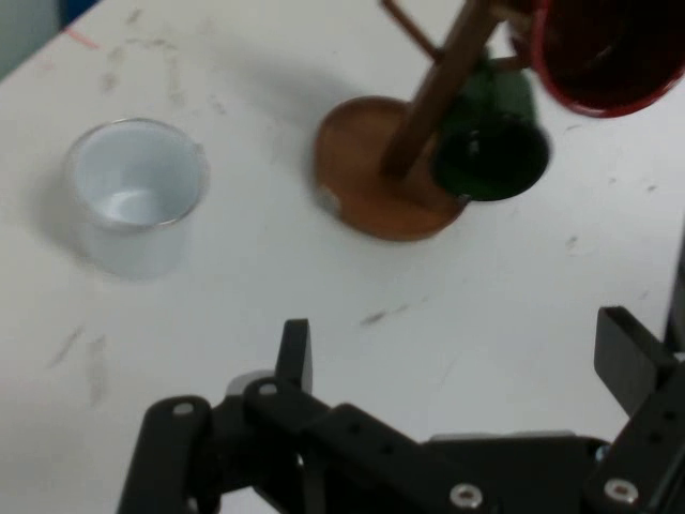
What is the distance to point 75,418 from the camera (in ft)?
1.361

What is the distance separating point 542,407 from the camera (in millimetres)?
508

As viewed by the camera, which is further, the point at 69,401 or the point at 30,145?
the point at 30,145

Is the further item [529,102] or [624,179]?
[624,179]

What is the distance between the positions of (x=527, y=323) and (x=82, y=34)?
1.479 ft

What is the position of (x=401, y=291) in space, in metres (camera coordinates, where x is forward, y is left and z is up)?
(0.524, -0.048, -0.029)

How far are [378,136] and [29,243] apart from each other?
295mm

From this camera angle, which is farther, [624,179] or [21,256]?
[624,179]

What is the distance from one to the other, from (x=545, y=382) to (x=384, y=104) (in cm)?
28.0

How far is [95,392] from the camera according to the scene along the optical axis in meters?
0.425

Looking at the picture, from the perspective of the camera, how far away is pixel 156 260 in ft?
1.511

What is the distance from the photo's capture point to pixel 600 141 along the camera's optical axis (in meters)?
0.685

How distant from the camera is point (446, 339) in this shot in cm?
51.5

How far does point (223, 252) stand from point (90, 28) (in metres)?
0.242

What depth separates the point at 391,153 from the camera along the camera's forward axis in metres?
0.543

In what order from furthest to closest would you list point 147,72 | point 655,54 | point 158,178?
point 147,72, point 158,178, point 655,54

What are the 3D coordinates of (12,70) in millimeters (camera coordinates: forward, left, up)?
(559, 283, 159)

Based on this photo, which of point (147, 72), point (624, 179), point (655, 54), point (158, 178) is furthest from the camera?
point (624, 179)

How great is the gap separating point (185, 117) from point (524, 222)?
0.316 meters

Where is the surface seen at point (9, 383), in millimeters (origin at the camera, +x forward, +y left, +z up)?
(413, 211, -81)

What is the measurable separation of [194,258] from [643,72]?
33.0 cm

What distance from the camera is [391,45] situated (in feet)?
2.174

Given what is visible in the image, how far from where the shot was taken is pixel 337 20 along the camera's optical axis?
2.180ft
